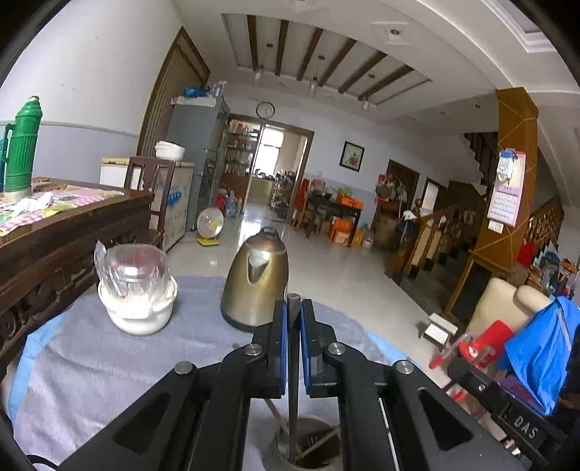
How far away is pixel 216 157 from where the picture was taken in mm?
3135

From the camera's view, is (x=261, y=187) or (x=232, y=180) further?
(x=261, y=187)

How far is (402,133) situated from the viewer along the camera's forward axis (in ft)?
13.762

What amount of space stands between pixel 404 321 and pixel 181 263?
7.238 ft

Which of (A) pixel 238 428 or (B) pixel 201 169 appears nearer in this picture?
(A) pixel 238 428

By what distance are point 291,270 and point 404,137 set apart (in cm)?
428.9

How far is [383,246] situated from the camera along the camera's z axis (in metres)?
4.591

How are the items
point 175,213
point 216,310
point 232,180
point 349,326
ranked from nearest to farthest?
1. point 216,310
2. point 349,326
3. point 175,213
4. point 232,180

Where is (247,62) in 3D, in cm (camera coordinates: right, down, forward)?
(-70.0, -310.6, 268.7)

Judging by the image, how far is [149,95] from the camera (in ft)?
5.173

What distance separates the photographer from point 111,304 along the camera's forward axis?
1.003ft

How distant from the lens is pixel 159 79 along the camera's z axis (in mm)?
1602

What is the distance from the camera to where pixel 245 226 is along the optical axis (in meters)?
3.641

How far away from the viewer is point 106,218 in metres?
0.477

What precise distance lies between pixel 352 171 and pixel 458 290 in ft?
11.432

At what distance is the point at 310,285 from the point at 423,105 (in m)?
3.265

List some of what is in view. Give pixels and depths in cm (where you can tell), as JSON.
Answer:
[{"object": "thin dark chopstick", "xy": [293, 362], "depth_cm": 11.6}, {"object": "cup", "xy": [306, 444]}]

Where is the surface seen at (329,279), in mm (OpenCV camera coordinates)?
(446, 345, 2451)
